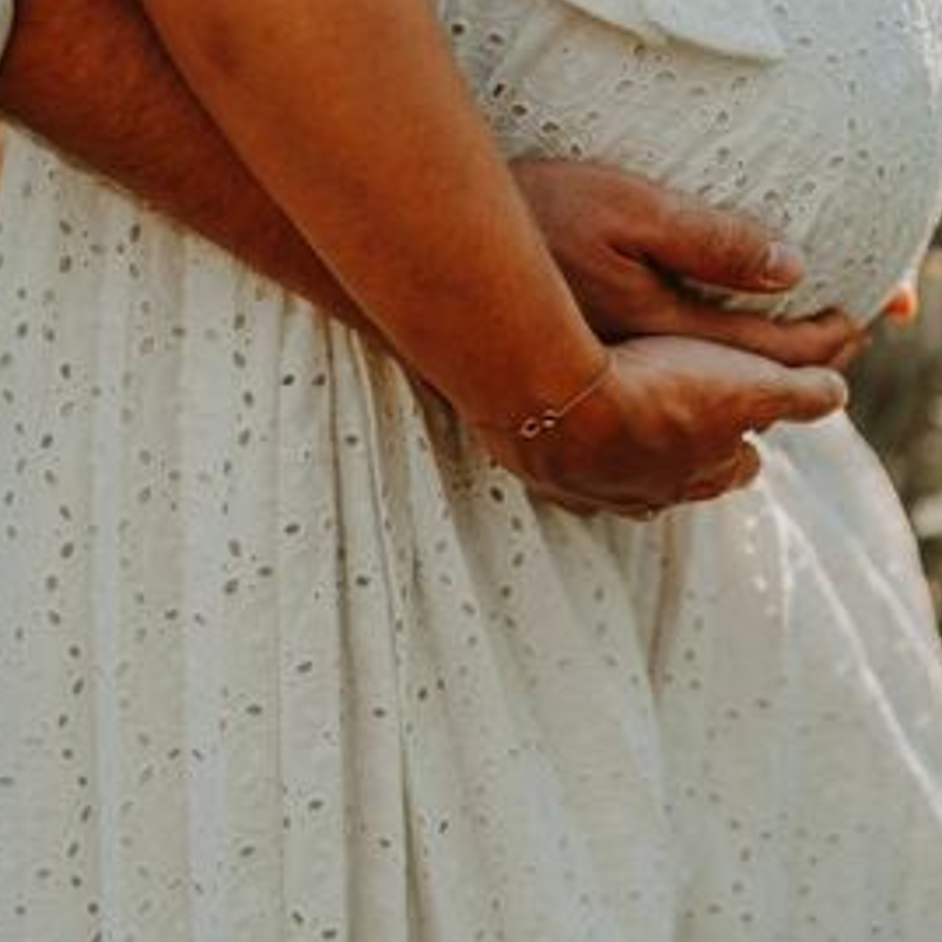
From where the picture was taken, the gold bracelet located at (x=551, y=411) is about 1.46 m away.
